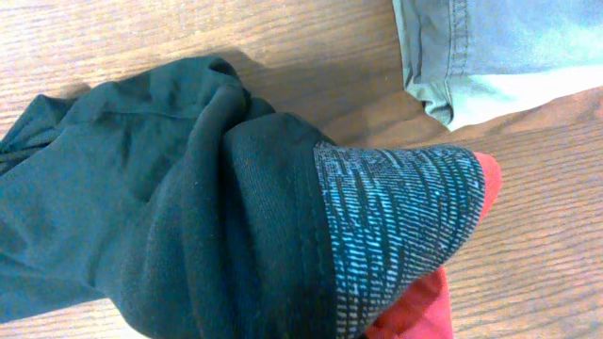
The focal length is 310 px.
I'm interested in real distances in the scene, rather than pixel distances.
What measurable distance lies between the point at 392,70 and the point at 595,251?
19.6 cm

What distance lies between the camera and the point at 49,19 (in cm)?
28.9

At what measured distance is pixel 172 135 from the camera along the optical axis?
0.247 m

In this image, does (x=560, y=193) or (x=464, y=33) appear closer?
(x=464, y=33)

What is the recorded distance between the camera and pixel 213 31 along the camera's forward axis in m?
0.270

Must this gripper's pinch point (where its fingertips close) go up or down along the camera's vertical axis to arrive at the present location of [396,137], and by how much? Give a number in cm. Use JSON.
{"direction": "up", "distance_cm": 5.8}

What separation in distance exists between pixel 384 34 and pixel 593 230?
0.696 feet

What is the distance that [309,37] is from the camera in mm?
260

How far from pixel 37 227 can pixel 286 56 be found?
0.241 metres

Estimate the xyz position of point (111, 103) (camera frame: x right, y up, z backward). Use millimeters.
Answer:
(-157, 55, -255)

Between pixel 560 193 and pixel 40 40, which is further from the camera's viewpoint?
pixel 40 40

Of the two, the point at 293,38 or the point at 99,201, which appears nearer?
the point at 99,201

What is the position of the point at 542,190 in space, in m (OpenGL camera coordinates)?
(0.180, -0.017, -0.224)

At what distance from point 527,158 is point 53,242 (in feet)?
1.203

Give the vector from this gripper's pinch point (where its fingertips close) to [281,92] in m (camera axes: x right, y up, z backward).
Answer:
(-0.014, 0.098, -0.161)

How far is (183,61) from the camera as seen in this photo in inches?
10.08

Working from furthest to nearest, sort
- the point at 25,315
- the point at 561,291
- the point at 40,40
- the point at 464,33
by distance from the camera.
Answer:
the point at 40,40, the point at 25,315, the point at 561,291, the point at 464,33

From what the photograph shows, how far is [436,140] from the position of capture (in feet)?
0.778

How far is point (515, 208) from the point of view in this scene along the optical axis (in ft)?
0.736

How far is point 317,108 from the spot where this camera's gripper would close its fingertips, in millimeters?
178

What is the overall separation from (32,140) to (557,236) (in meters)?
0.425

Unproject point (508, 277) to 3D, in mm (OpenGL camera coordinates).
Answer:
(151, -79, -218)

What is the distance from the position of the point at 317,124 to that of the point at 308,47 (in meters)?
0.068

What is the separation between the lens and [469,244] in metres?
0.224

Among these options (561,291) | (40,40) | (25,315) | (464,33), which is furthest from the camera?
(40,40)

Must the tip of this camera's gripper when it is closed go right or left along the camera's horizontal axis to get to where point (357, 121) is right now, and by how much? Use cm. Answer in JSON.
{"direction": "right", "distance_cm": 4.7}

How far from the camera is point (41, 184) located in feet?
0.793
